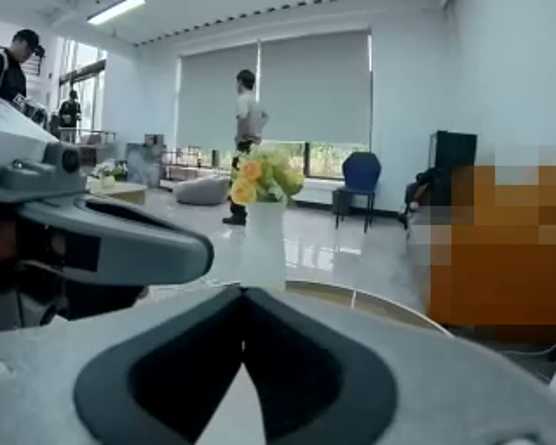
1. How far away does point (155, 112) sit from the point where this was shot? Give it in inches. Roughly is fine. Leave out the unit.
169
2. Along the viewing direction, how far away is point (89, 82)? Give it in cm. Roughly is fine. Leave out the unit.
426
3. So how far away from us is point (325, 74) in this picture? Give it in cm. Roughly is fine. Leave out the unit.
337
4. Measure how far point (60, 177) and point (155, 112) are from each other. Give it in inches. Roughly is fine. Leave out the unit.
200
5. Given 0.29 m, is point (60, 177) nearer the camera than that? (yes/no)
Yes.
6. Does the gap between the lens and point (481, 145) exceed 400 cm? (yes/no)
No.
